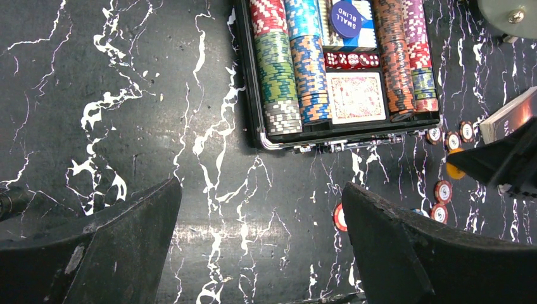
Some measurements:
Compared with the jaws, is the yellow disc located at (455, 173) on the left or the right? right
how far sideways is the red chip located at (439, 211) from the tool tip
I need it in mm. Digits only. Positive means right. 294
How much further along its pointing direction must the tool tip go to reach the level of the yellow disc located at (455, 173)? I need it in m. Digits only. 0.166
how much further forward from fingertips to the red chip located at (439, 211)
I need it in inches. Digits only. 5.2
